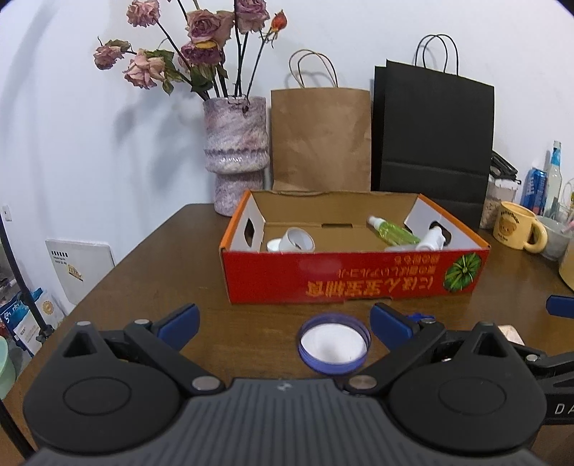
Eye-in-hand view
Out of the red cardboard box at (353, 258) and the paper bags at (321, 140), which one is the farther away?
paper bags

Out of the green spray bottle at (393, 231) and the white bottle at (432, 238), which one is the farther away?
green spray bottle

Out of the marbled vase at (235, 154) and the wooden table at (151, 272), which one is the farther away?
marbled vase

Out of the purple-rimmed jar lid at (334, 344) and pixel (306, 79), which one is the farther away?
pixel (306, 79)

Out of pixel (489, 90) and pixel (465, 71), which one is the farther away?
pixel (465, 71)

